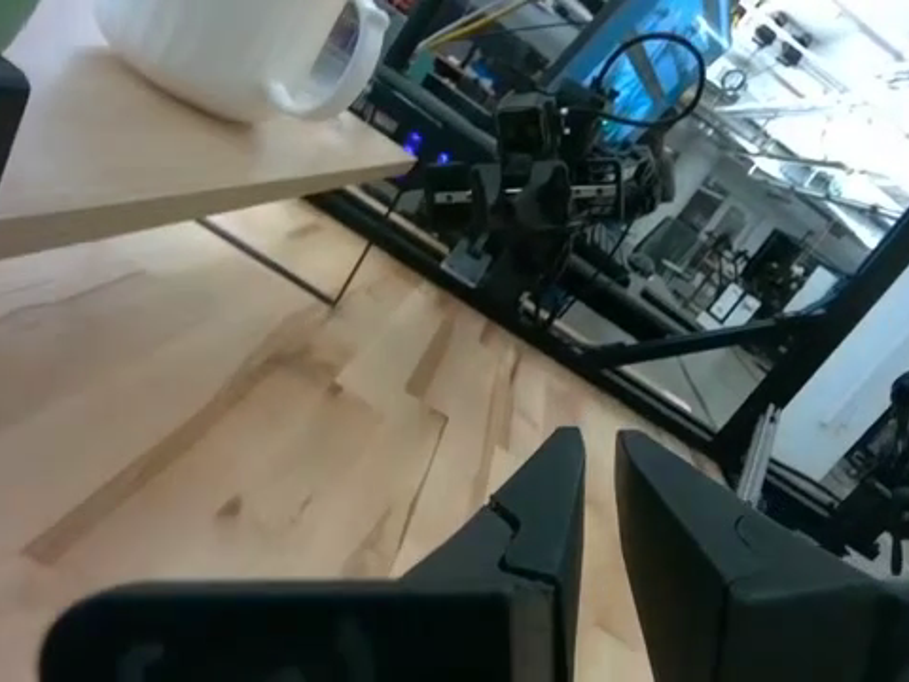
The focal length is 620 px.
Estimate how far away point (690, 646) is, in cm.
6.7
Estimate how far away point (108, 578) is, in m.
0.20
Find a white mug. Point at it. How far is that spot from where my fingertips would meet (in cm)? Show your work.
Where the fingertips would meet: pixel (601, 454), depth ≈ 11.0 cm
White mug: pixel (226, 50), depth ≈ 26.4 cm
Ahead = object depth - fingertip depth = 26.4 - 11.0 = 15.4 cm
Right of the fingertips ≈ -14.9 cm
Down from the fingertips ≈ -14.8 cm
Distance = √(ahead² + right² + down²) = √(15.4² + (-14.9)² + (-14.8)²) = 26.0 cm
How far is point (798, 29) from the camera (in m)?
4.01
